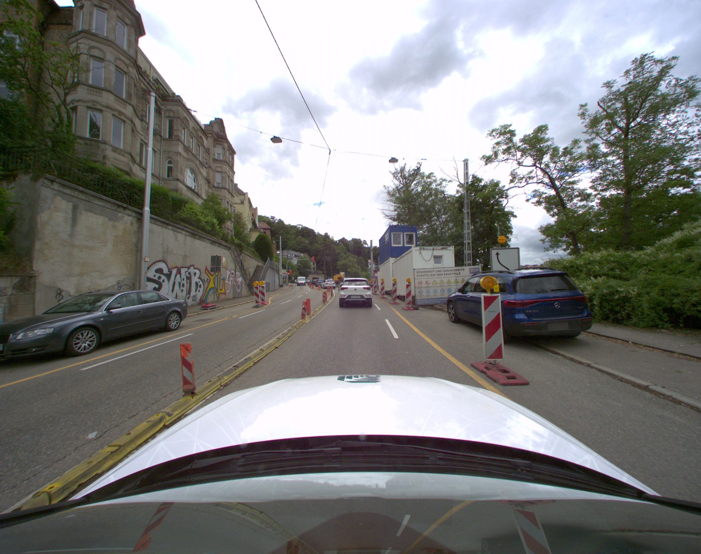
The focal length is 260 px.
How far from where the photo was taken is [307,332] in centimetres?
752

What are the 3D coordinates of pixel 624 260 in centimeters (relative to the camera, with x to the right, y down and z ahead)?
(879, -49, 857)

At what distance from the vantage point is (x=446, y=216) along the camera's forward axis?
23.8 metres

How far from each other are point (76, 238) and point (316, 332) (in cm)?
903

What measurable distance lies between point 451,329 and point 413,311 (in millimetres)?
4115

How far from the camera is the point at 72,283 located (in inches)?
347

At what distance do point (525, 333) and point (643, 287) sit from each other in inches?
153

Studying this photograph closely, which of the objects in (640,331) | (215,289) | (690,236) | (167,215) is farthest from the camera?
(215,289)

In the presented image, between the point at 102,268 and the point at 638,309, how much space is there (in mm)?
16784

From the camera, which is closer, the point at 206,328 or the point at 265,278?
the point at 206,328

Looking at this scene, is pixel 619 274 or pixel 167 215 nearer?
pixel 619 274

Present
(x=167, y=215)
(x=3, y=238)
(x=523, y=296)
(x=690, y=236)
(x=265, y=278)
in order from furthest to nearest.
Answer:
1. (x=265, y=278)
2. (x=167, y=215)
3. (x=690, y=236)
4. (x=3, y=238)
5. (x=523, y=296)

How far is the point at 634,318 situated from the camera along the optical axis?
6.51 meters

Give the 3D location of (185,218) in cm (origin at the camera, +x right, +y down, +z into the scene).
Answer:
(-1146, -378, 1774)

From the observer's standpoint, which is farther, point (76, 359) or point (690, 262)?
point (690, 262)

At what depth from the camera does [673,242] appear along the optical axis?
832 cm

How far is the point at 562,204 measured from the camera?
14.1 metres

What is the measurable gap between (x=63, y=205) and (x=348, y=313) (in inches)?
410

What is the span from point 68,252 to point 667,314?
17.7 meters

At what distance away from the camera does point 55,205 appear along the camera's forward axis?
328 inches

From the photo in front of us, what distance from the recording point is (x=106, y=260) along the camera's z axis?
396 inches

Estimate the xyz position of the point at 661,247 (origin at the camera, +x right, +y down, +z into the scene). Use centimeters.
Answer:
(994, -90, 851)

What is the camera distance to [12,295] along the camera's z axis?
24.2 ft
